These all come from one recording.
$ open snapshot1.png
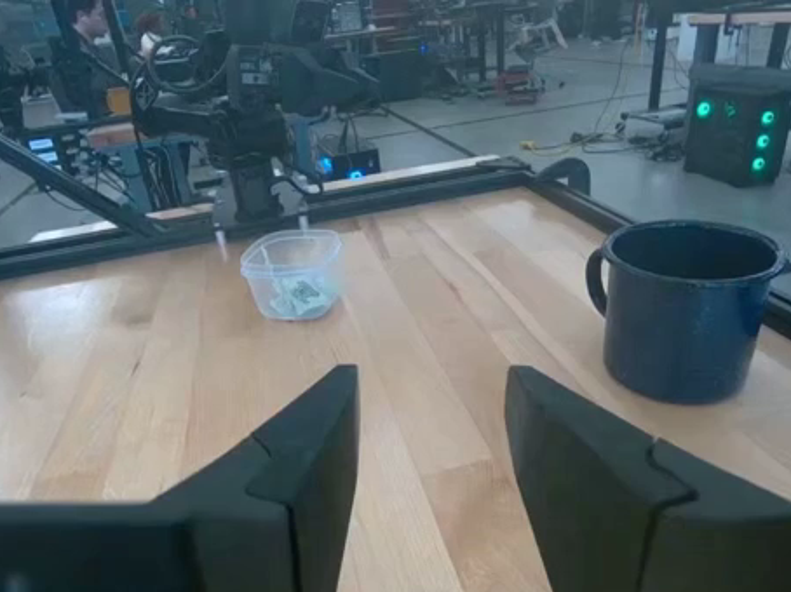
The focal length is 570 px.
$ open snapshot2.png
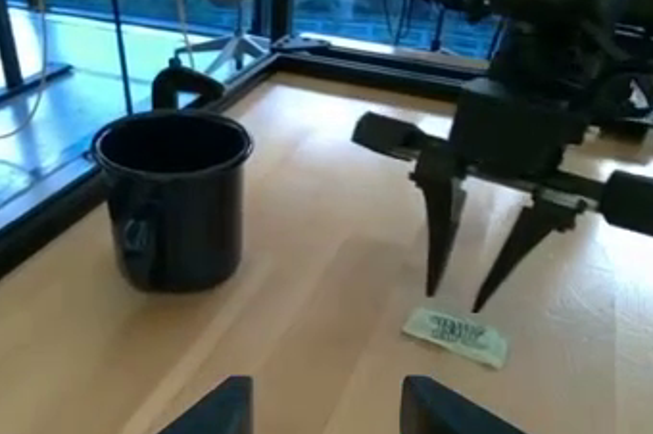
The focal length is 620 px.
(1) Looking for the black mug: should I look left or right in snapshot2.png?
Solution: left
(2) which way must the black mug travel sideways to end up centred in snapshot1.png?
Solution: left
